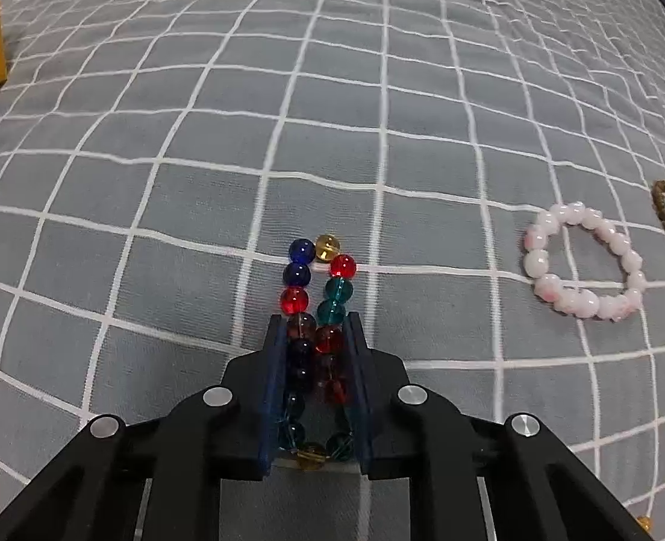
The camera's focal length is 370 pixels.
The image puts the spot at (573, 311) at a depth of 14 cm.
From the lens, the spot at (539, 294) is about 14 cm away.
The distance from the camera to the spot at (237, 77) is 18 cm.
